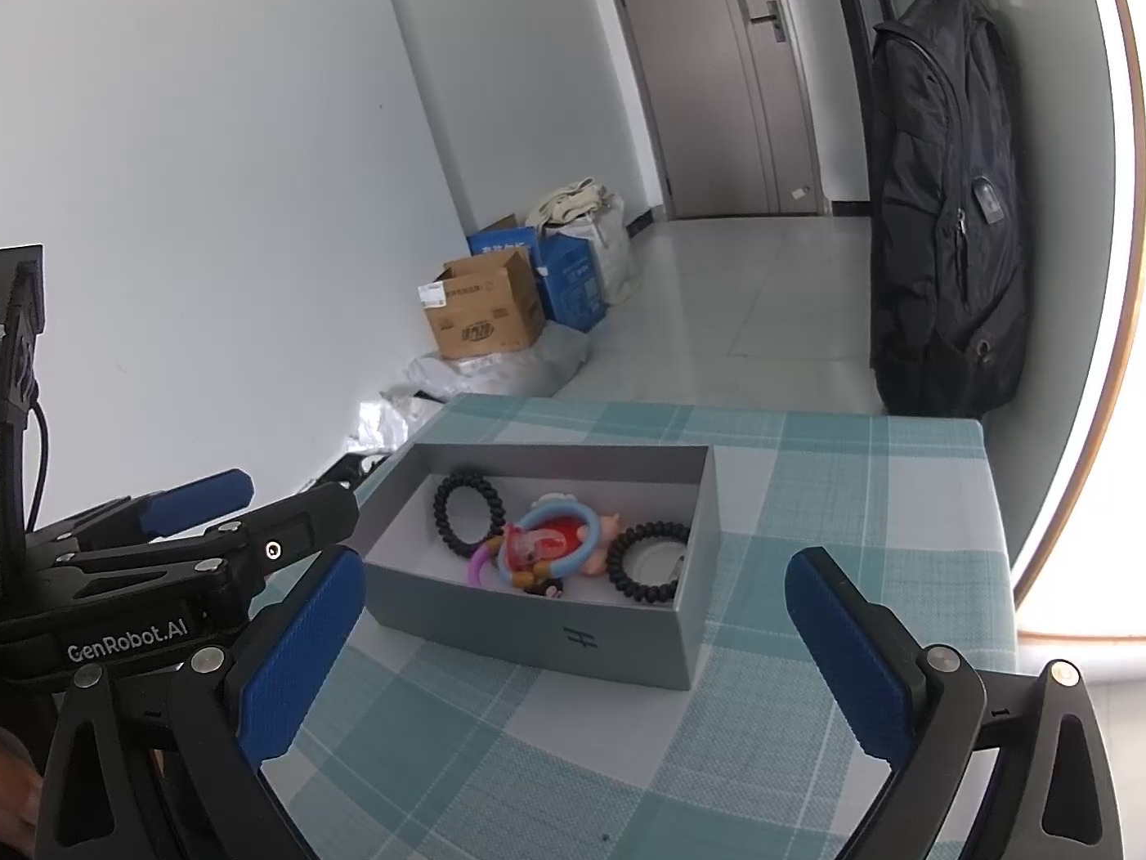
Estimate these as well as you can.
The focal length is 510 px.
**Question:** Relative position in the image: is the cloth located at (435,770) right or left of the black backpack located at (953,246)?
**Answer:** left

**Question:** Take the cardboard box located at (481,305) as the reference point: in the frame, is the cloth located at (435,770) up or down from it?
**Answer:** down

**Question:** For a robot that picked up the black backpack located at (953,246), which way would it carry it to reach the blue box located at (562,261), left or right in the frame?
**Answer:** left

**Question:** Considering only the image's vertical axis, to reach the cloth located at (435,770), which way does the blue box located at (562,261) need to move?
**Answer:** down

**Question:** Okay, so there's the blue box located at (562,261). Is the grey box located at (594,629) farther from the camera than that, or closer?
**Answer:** closer

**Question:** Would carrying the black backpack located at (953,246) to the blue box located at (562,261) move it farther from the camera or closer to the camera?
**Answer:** farther

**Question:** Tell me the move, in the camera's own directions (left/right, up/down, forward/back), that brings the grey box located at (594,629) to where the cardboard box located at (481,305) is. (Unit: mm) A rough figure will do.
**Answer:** 240 left, then 323 up, then 1027 forward

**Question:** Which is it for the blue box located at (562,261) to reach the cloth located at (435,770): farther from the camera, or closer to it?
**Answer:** closer

